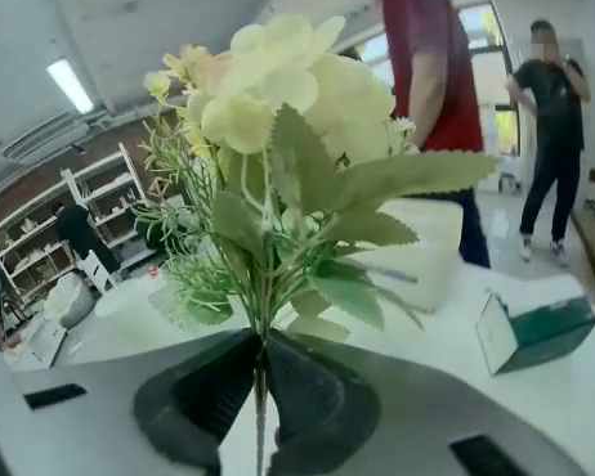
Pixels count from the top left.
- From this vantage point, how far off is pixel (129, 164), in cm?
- 217 centimeters
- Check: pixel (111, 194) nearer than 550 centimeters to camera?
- yes
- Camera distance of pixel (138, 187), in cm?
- 236 centimeters
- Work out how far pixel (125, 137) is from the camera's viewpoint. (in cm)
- 231 centimeters
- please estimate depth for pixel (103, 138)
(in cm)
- 207 centimeters
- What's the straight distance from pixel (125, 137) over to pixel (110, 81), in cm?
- 108 centimeters
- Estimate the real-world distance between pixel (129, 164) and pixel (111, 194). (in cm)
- 80 centimeters
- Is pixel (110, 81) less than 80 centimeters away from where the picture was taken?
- no
